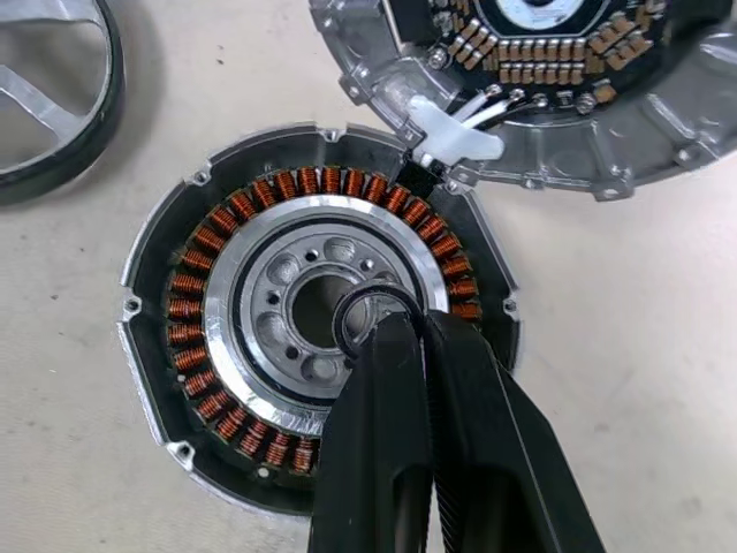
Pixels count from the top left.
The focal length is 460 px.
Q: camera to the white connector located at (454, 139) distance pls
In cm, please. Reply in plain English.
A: Approximately 10.9 centimetres.
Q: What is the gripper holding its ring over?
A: The gripper is holding the ring over the open motor housing with copper coils.
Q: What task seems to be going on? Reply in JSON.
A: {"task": "assembling or disassembling a motor with a gripper holding a ring"}
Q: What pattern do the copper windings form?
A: The copper windings form a ring of evenly spaced, striped coils.
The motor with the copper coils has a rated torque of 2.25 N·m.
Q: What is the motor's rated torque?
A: 2.25 N·m
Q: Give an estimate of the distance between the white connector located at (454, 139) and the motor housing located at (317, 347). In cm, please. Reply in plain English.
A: approx 6.0 centimetres
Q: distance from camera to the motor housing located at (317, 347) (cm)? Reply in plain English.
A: About 11.1 centimetres from the camera.
